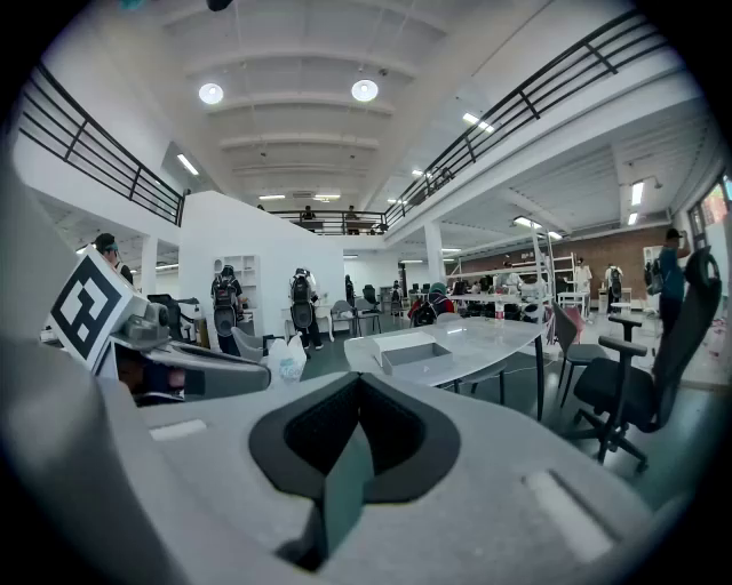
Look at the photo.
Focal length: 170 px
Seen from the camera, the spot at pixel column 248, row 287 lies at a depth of 321.2 cm.
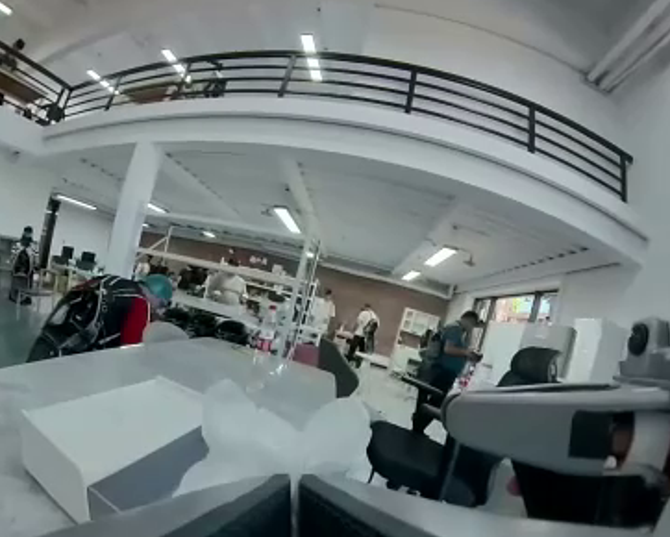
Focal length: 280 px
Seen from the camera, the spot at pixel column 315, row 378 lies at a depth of 98.7 cm.
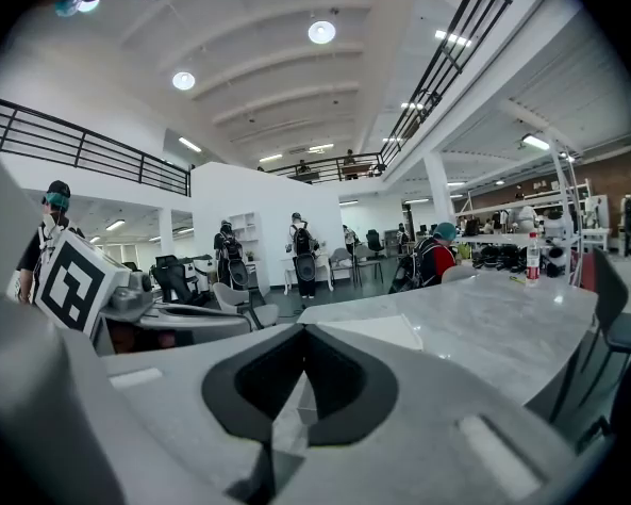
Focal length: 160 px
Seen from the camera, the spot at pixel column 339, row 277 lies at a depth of 353.5 cm.
